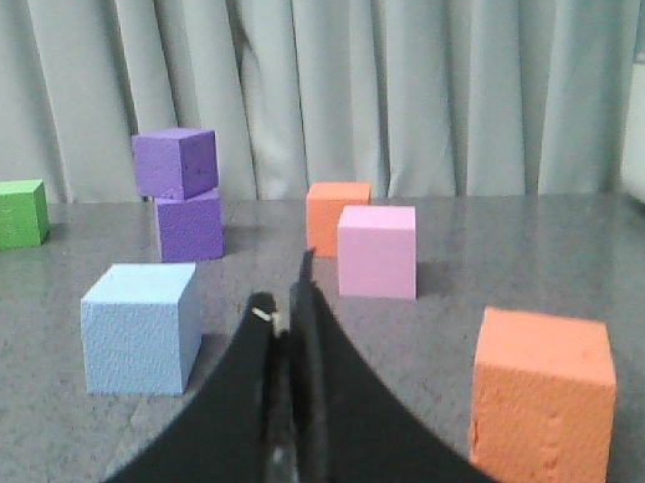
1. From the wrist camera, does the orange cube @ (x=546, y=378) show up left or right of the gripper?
right
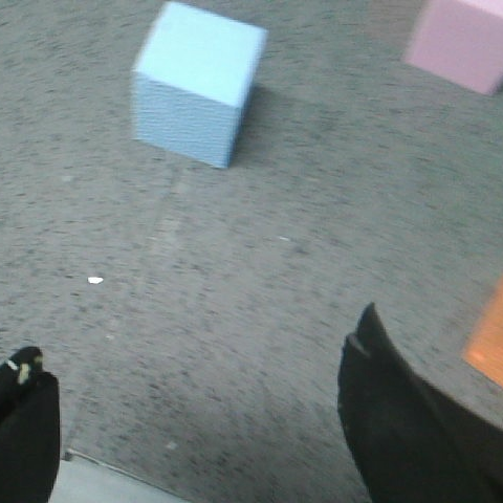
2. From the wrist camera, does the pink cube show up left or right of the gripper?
right
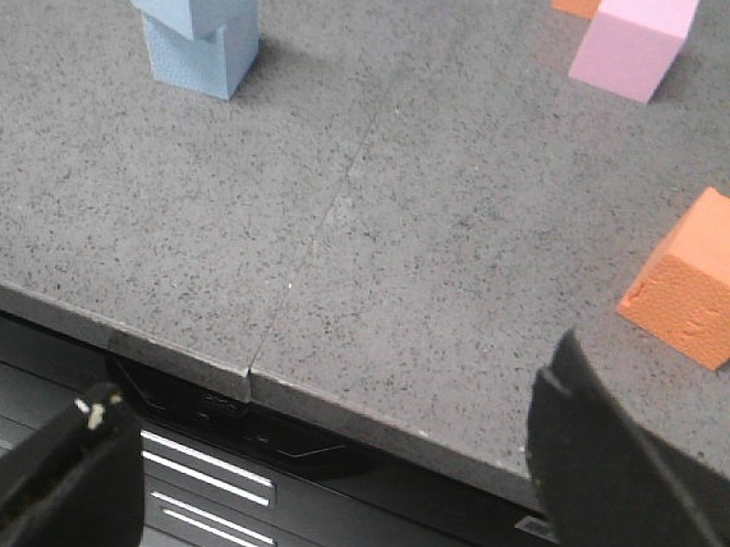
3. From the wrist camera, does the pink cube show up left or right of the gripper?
right
